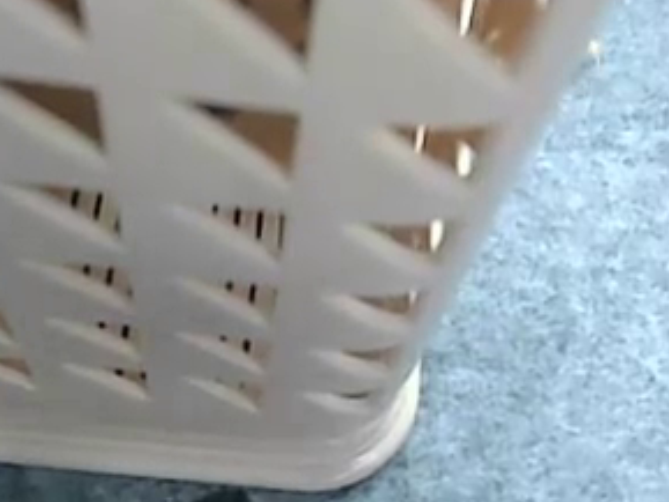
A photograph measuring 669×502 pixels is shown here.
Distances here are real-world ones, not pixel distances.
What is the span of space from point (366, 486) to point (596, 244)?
0.07 metres

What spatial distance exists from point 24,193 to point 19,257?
0.045 ft

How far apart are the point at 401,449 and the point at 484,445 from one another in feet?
0.05

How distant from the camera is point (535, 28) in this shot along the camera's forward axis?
0.08m

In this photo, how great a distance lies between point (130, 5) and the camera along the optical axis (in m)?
0.08

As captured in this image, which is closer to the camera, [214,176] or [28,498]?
[214,176]

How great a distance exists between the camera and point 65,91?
0.302 feet

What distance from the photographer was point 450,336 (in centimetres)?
18.8

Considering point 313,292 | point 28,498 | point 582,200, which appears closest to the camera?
point 313,292

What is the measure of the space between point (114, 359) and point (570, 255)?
3.78 inches

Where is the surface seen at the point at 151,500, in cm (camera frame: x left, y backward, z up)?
(3.0, -17.0, -4.1)

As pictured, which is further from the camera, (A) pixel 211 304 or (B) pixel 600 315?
(B) pixel 600 315

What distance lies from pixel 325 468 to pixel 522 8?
106 millimetres

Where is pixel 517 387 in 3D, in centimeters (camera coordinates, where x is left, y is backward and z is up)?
(-3.3, -18.5, -2.4)

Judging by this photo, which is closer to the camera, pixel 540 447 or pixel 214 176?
pixel 214 176

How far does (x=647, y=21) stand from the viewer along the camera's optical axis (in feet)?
0.74

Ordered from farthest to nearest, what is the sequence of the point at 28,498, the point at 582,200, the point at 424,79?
1. the point at 582,200
2. the point at 28,498
3. the point at 424,79

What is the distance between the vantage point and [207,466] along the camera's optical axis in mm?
169

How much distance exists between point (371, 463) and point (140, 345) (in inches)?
2.11

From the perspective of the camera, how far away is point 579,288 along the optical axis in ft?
0.64

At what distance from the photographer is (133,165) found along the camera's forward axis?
3.81 inches

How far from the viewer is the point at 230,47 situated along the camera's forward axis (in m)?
0.08

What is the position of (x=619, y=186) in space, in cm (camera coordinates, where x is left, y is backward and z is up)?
(-5.6, -20.7, 1.3)
